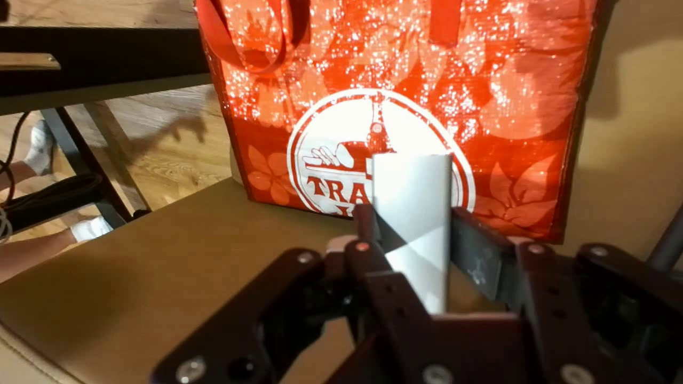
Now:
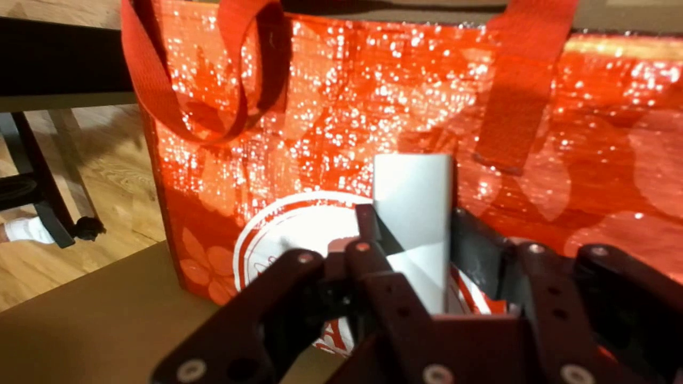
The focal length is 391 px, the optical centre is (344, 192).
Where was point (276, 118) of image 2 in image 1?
[304, 48]
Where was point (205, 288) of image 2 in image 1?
[268, 192]
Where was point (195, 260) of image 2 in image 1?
[258, 170]
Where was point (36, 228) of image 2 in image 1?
[97, 227]
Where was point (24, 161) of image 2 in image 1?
[82, 167]
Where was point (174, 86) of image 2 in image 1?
[233, 40]
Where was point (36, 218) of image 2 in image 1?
[97, 218]
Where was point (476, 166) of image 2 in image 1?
[430, 48]
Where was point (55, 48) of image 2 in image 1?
[123, 46]
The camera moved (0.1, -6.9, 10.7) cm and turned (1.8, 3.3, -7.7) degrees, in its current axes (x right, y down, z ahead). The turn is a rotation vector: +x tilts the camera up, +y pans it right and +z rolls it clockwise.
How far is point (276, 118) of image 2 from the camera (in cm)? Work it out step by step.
Match in image 1: (304, 48)
Lens distortion: small
Corrected for the turn = (304, 48) rotated by (-1.8, -3.3, 7.7) degrees = (301, 55)
Disparity in y = 55 - 118 = -63 px
Pixels from centre = 55 - 192 = -137 px
Depth = (focal length * move down - pixels from centre * move ahead) / disparity = (391 * (-6.9) - (-137) * 10.7) / (-63) = (-2697.9 - (-1465.9)) / (-63) = -1232 / (-63) = 19.6 cm
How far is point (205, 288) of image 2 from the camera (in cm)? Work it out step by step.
Match in image 1: (268, 192)
Lens distortion: small
Corrected for the turn = (268, 192) rotated by (-1.8, -3.3, 7.7) degrees = (244, 192)
Disparity in y = 192 - 288 = -96 px
Pixels from centre = 192 - 192 = 0 px
Depth = (focal length * move down - pixels from centre * move ahead) / disparity = (391 * (-6.9) - 0 * 10.7) / (-96) = (-2697.9 - 0) / (-96) = -2697.9 / (-96) = 28.1 cm
